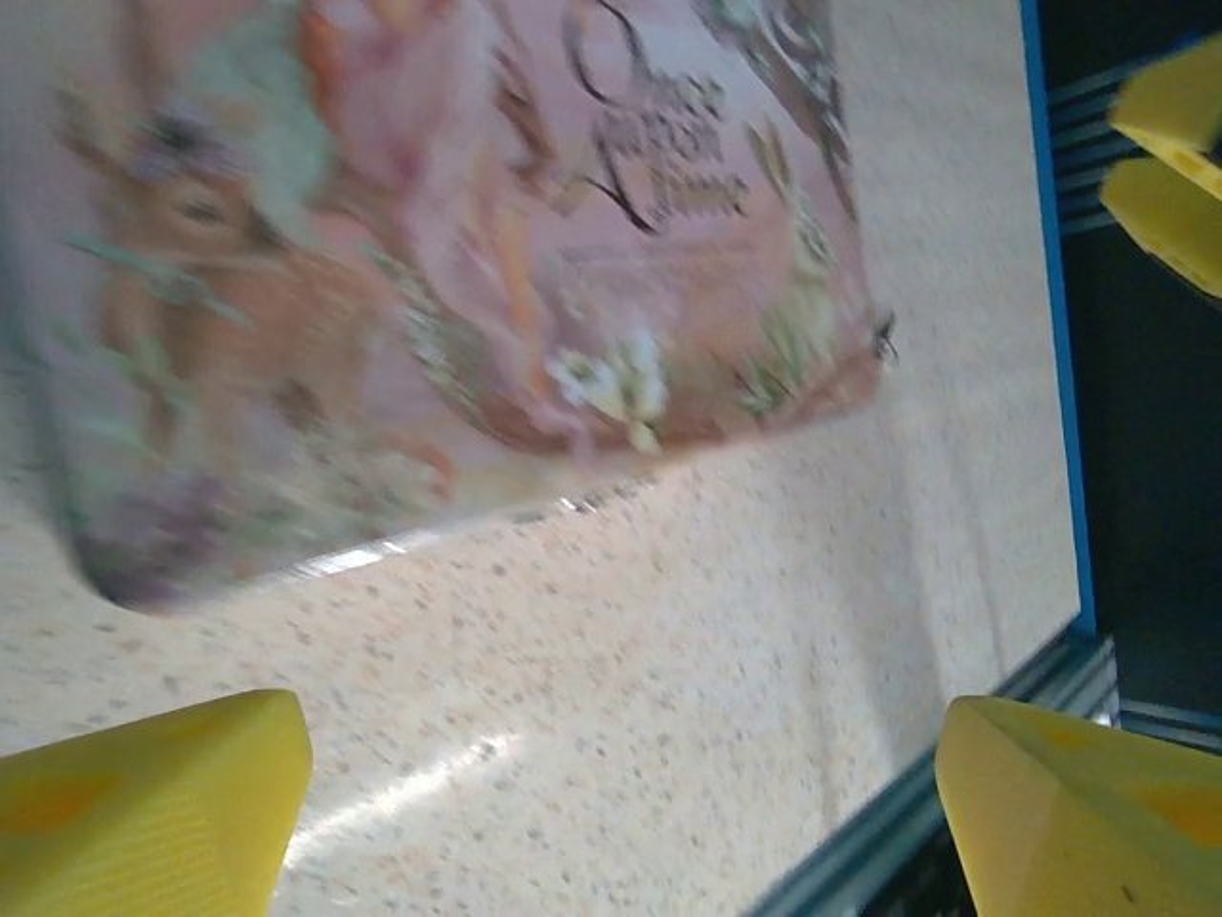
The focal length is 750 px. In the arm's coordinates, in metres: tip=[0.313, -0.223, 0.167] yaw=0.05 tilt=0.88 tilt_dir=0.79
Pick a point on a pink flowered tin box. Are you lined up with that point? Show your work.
Pink flowered tin box: pixel (375, 272)
Spot straight below the gripper: (256, 607)
Offset right in the image ≈ -0.004 m
Offset up in the image ≈ 0.075 m
Image right, in the arm's axes = (cos(yaw), sin(yaw)) = (cos(0.05), sin(0.05)) = (0.999, 0.050)
Image up, in the arm's axes = (-sin(yaw), cos(yaw)) = (-0.050, 0.999)
Move = offset right × image right + offset up × image up = -0.004 × (0.999, 0.050) + 0.075 × (-0.050, 0.999) = (-0.008, 0.075) m
Target = tip + move = (0.313, -0.223) + (-0.008, 0.075) = (0.305, -0.148) m
Length of the move = √((-0.008)² + 0.075²) = 0.075 m
Lined up (within 0.02 m)? 0.075 ≥ 0.02, so no
